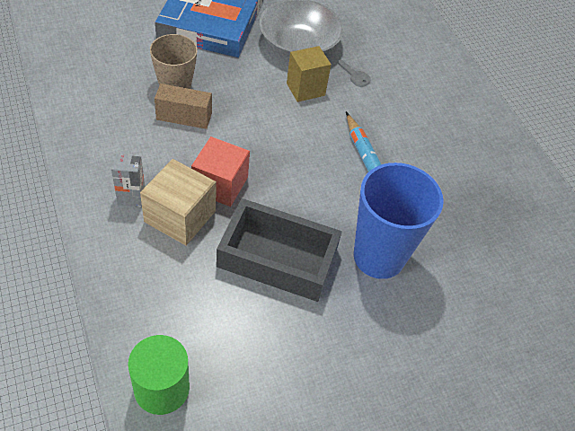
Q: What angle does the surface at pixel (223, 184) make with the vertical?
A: 0 degrees
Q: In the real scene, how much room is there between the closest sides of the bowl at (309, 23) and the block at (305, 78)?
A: 0.008 m
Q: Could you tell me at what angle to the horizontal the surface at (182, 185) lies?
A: 0 degrees
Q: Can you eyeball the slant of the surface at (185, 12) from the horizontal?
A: 0 degrees
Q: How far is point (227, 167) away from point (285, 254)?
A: 0.097 m
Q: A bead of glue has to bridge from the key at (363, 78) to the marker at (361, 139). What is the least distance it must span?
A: 0.052 m
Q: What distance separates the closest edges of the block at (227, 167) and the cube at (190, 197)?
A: 0.007 m
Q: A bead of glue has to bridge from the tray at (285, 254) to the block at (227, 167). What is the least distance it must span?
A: 0.014 m
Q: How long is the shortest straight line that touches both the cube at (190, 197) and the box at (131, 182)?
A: 0.012 m
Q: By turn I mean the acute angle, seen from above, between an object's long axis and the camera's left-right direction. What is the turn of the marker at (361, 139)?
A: 72 degrees
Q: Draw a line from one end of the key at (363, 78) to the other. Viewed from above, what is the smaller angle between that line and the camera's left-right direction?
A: 51 degrees
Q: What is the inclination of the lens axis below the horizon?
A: 53 degrees
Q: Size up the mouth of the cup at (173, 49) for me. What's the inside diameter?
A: 0.046 m
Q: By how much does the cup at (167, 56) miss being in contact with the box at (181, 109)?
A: 0.007 m
